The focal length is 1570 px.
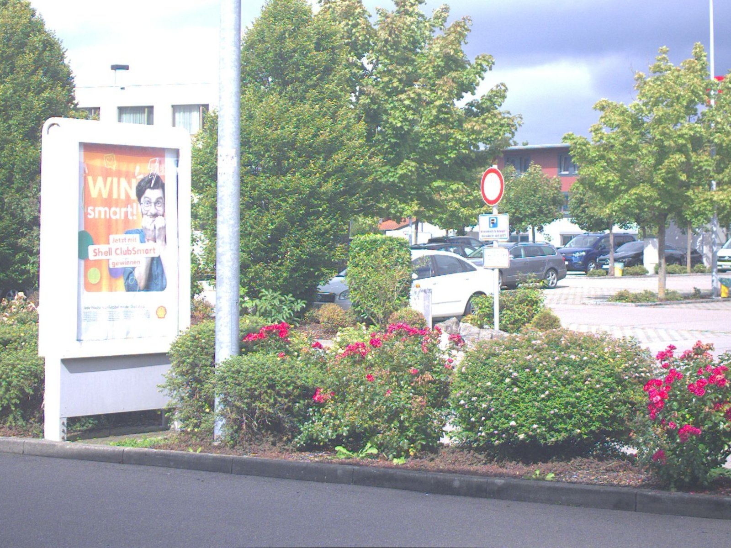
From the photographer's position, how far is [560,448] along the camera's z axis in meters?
10.4

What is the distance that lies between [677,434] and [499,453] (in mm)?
1684

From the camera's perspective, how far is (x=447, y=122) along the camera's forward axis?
102 ft

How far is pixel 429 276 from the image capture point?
2904 centimetres

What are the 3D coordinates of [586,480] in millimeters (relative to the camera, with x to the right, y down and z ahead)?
(1424, 1324, 10119)

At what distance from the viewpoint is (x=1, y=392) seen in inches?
539

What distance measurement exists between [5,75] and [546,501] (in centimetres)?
2537

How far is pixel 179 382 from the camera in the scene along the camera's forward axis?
1388cm

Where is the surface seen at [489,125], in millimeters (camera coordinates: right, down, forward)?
(2403, -2851, 30264)

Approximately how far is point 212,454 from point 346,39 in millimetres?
16821

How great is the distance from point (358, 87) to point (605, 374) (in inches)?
807

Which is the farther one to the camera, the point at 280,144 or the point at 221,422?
the point at 280,144

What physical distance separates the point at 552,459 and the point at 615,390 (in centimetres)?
69

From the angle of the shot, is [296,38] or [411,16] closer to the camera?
[296,38]

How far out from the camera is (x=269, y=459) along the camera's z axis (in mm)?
11194

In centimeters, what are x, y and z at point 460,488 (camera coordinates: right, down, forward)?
(61, 136, 1000)

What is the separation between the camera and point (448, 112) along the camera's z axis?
100ft

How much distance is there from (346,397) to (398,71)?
65.8 feet

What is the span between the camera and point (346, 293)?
28423 millimetres

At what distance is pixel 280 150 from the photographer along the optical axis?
86.8 feet

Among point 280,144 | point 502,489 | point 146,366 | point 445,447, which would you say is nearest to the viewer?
point 502,489

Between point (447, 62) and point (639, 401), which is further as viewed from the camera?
point (447, 62)

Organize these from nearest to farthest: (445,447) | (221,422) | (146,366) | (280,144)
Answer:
(445,447)
(221,422)
(146,366)
(280,144)
